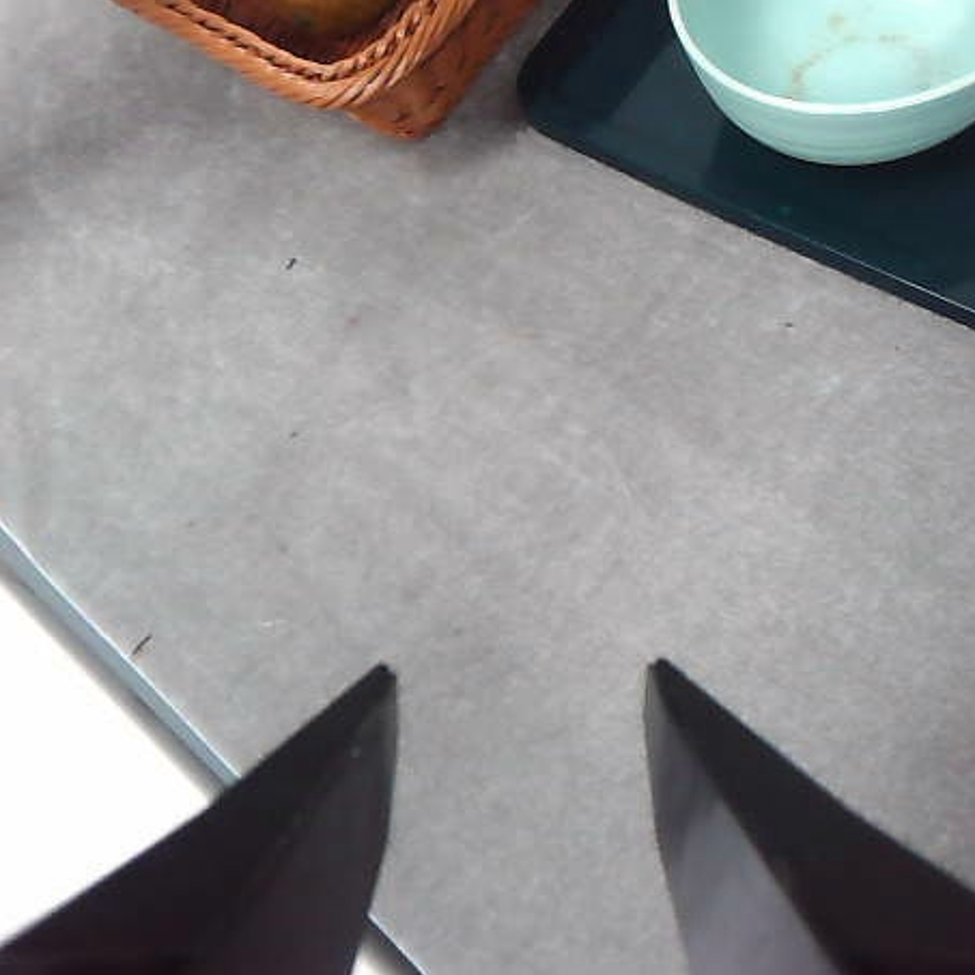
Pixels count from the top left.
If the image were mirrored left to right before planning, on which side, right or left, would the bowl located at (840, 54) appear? left
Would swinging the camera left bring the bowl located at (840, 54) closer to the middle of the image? no
